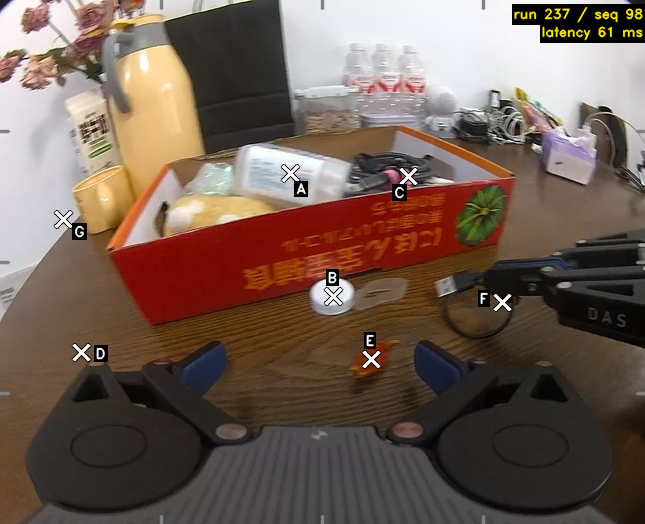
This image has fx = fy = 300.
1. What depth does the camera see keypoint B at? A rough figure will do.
About 8 inches
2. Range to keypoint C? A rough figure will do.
About 9 inches
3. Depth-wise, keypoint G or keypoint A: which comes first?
Keypoint A
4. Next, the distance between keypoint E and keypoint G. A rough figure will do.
About 35 inches
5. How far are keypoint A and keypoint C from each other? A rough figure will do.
About 4 inches
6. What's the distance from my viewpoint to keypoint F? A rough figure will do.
About 8 inches
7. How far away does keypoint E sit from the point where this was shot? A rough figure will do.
About 6 inches
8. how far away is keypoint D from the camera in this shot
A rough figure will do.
About 7 inches
